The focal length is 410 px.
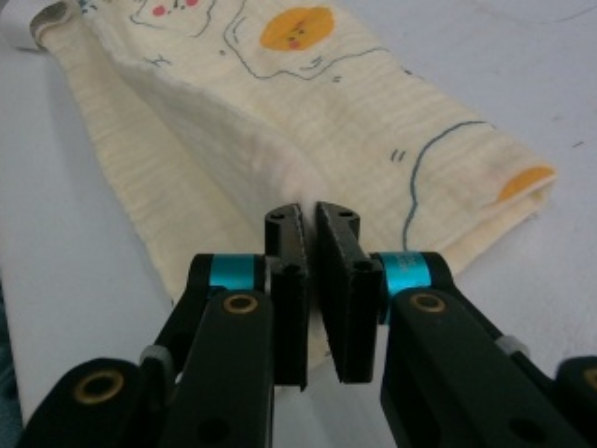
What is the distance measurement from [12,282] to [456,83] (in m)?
0.211

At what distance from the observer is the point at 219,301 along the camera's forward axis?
7.0cm

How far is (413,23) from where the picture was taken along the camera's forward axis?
0.709 ft

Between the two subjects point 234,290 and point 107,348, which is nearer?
point 234,290

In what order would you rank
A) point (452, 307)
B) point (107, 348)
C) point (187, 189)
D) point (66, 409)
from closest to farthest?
point (66, 409), point (452, 307), point (107, 348), point (187, 189)

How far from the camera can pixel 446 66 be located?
19.7 cm

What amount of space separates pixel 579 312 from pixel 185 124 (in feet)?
0.526

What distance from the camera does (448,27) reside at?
21.2cm

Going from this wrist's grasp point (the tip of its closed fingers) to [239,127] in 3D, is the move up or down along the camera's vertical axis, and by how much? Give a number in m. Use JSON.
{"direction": "up", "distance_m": 0.043}

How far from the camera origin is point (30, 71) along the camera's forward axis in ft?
0.762

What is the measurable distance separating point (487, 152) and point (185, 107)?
12.7 cm

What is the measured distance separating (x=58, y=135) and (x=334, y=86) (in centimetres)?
14.2

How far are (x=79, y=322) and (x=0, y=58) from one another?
206mm

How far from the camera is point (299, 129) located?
0.601ft

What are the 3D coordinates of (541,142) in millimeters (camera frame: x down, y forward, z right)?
(-32, 168, 96)

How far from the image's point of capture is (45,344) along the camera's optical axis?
14.1cm

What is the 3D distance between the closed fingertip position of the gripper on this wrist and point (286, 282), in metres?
0.037

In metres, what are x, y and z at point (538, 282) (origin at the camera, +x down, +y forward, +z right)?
(0.019, 0.137, 0.077)

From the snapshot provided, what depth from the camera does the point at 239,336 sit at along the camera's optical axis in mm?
61

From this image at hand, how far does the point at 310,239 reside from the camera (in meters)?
0.114

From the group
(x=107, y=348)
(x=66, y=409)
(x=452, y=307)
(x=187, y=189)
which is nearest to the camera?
(x=66, y=409)

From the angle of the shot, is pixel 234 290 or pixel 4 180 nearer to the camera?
pixel 234 290

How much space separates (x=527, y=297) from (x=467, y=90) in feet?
0.322

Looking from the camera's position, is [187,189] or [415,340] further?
[187,189]

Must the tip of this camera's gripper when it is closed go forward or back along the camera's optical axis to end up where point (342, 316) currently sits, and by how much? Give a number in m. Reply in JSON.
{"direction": "back", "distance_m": 0.032}

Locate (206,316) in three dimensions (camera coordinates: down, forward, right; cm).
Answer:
(1.5, 6.5, -1.5)

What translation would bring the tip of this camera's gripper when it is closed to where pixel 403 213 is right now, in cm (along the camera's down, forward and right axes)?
(-1.0, 4.3, 3.9)
